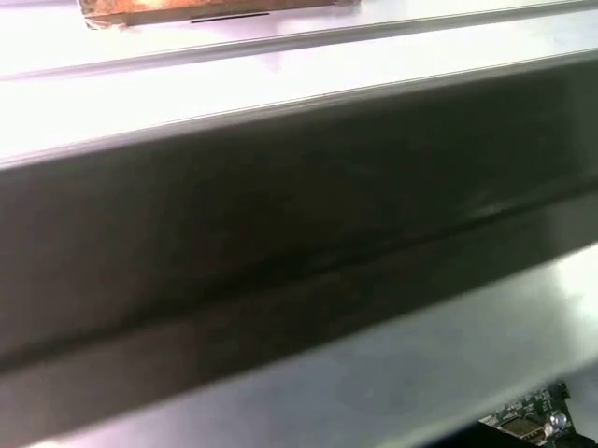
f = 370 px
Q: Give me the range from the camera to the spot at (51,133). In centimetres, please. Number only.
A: 18
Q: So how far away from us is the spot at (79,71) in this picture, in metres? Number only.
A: 0.19
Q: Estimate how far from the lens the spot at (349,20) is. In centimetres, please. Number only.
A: 22
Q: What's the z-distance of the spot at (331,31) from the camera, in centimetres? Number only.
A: 22
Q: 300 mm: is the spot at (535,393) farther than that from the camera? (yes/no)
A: No
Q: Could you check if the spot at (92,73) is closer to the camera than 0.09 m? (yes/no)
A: No
